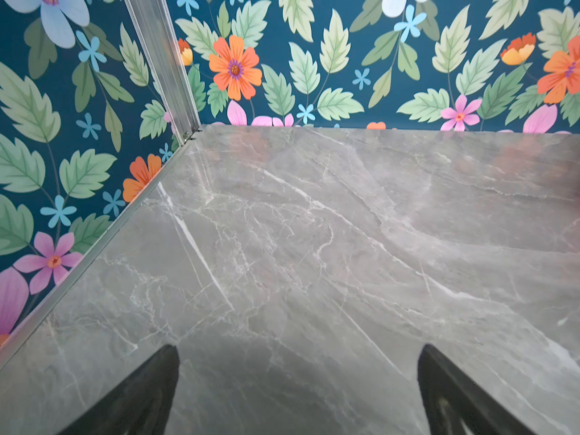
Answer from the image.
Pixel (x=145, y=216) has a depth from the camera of 0.287m.
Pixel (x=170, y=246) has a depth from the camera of 0.250m.
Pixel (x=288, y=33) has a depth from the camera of 0.363m.
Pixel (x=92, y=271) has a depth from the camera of 0.239m.
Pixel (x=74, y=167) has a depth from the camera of 0.291m.
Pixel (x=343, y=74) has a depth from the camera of 0.382m.
